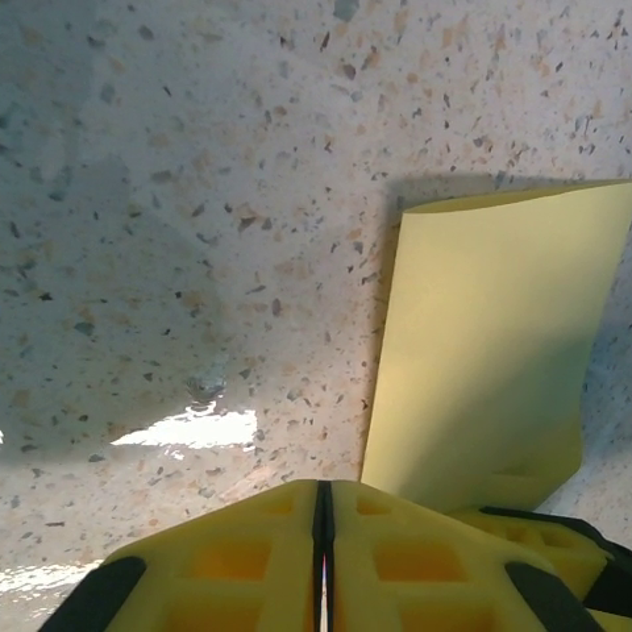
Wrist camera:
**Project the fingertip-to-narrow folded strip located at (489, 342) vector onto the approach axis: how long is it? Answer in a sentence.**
Along where the gripper points, the separation between its tips and the narrow folded strip located at (489, 342) is 2.2 inches.

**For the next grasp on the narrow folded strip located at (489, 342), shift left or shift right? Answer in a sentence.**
Relative to the end effector, the narrow folded strip located at (489, 342) falls on the right.

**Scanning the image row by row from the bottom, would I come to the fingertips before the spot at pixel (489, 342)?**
Yes.

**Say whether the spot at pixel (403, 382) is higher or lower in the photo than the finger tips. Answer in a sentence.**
In the photo, the spot at pixel (403, 382) appears higher than the finger tips.

